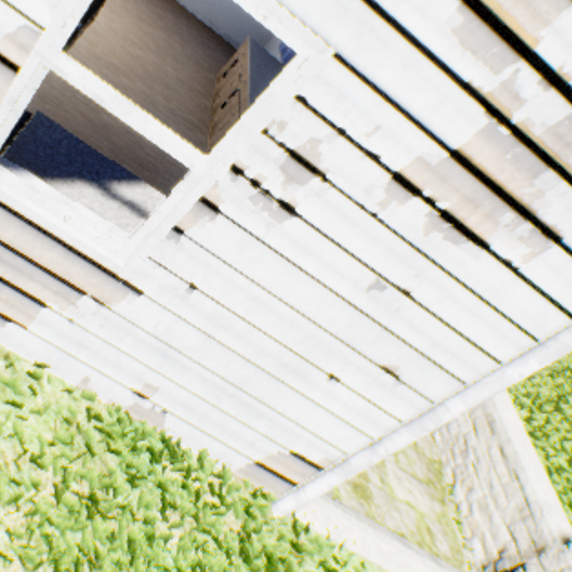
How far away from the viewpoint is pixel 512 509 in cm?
593

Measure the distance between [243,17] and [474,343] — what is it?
10.1 m

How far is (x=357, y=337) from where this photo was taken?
3.50 m

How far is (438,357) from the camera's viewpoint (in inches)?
143

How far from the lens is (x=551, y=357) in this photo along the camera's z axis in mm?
3465

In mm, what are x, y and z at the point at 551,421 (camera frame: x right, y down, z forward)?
(3914, 2015, 10318)

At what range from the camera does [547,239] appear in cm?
314

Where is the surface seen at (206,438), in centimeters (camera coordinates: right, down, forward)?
(-57, 101, 403)

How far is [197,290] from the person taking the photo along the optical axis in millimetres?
3228

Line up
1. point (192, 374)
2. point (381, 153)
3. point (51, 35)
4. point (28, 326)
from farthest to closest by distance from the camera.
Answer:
point (192, 374) → point (28, 326) → point (381, 153) → point (51, 35)

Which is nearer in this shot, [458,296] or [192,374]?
[458,296]

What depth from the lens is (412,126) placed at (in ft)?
8.88

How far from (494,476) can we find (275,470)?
281 centimetres

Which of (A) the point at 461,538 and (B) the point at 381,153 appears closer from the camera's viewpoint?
(B) the point at 381,153

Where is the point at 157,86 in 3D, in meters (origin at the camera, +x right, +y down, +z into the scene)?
(-1.80, -2.79, 7.73)

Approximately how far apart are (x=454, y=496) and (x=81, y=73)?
5.56 m

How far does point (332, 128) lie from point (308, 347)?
1365 mm

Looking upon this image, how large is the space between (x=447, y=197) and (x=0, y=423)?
8.74 feet

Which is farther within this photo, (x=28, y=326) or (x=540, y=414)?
(x=540, y=414)

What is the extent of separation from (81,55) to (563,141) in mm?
5790

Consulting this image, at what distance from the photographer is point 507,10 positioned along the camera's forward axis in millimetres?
2423

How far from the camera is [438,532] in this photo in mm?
5801

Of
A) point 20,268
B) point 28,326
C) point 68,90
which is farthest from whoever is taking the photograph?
point 68,90
